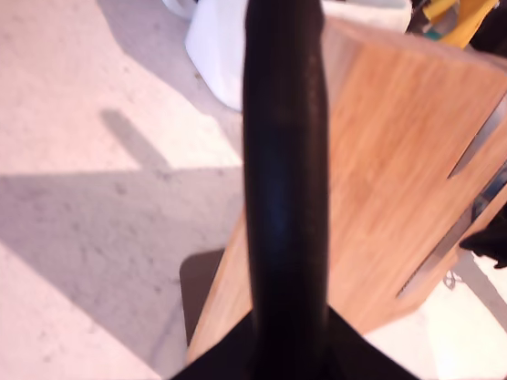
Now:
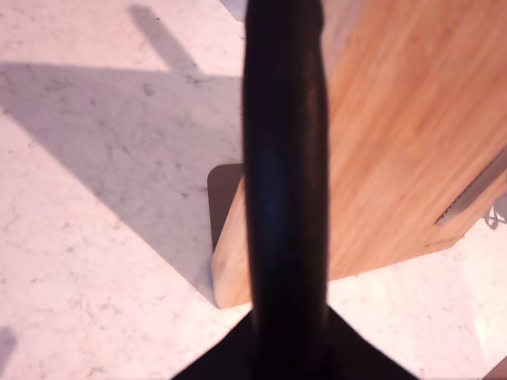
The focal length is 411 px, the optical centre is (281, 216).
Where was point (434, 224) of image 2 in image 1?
[395, 297]
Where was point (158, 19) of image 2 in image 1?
[128, 120]
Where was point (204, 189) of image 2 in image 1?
[177, 281]
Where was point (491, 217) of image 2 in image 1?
[449, 278]
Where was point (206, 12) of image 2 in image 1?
[173, 109]
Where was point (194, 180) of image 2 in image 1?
[167, 273]
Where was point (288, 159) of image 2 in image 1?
moved
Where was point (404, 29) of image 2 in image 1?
[345, 169]
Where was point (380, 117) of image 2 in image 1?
[333, 228]
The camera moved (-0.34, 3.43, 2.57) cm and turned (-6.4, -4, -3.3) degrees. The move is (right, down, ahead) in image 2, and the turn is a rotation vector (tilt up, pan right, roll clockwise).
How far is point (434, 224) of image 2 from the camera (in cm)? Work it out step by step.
Match in image 1: (395, 297)
Lens distortion: small
Without the rotation = (395, 297) rotated by (6.4, 4, 3.3) degrees = (421, 259)
Parallax in y = 259 - 224 = 35 px
Pixels from centre = 259 - 216 = 43 px
Depth = (focal length · move down - pixels from centre · move ahead) / parallax = (411 · 3.43 - 43 · 2.57) / 35 = (1409.73 - 110.51) / 35 = 1299.22 / 35 = 37.1 cm
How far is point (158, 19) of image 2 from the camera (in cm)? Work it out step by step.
Match in image 1: (128, 120)
Lens distortion: small
Without the rotation = (128, 120) rotated by (6.4, 4, 3.3) degrees = (162, 65)
Parallax in y = 65 - 19 = 46 px
Pixels from centre = 65 - 216 = -151 px
Depth = (focal length · move down - pixels from centre · move ahead) / parallax = (411 · 3.43 - (-151) · 2.57) / 46 = (1409.73 - (-388.07)) / 46 = 1797.8 / 46 = 39.1 cm
